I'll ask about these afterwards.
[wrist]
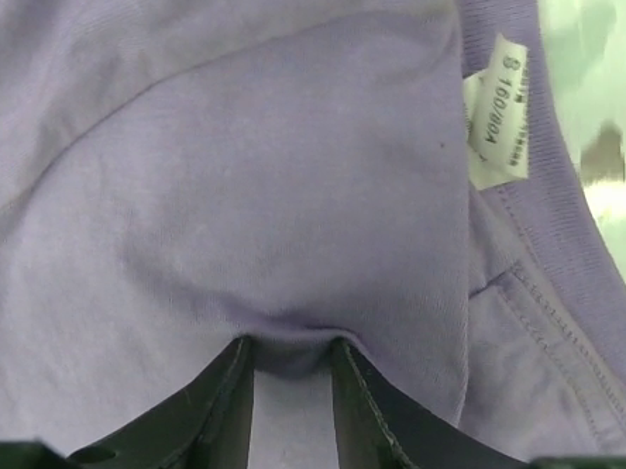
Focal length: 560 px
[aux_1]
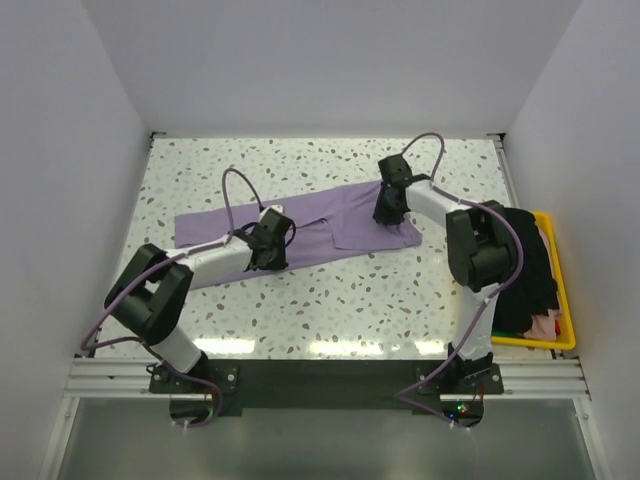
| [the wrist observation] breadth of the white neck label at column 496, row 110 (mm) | 13 |
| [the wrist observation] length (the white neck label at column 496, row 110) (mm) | 32 |
